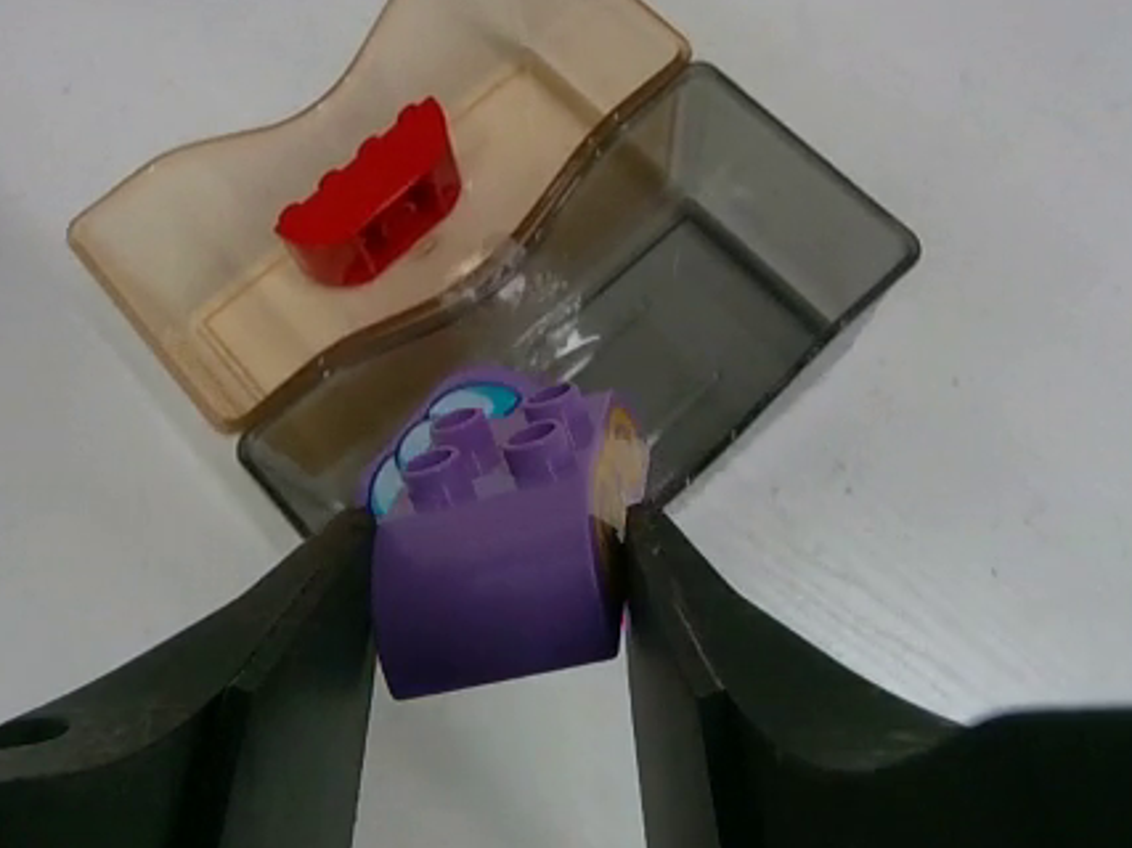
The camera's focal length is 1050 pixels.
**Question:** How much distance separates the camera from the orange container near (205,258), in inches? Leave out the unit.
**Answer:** 12.9

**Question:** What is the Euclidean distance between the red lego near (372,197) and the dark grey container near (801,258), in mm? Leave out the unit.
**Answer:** 127

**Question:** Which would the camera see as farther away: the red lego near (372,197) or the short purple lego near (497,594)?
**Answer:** red lego

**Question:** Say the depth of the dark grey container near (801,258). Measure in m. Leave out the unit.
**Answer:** 0.304

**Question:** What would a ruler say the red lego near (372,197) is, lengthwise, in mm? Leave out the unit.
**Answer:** 58

